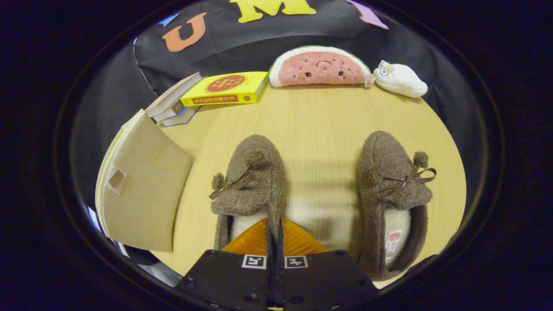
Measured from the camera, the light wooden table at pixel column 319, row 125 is 24.5 cm away.
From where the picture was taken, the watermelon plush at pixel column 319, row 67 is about 27.9 cm away.
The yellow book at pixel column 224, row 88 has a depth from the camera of 33.7 cm.
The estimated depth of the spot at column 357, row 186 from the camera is 15.9 cm.
